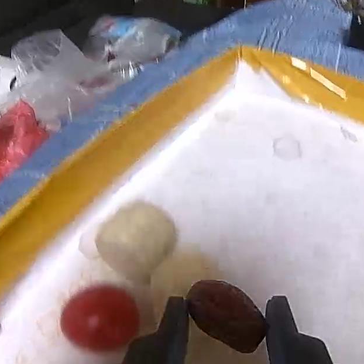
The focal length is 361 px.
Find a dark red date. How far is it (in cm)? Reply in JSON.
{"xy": [230, 322], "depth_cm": 11.0}
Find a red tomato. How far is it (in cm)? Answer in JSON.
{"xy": [101, 317], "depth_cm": 12.9}
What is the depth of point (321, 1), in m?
0.509
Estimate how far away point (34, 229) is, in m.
0.151
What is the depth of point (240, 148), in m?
0.246
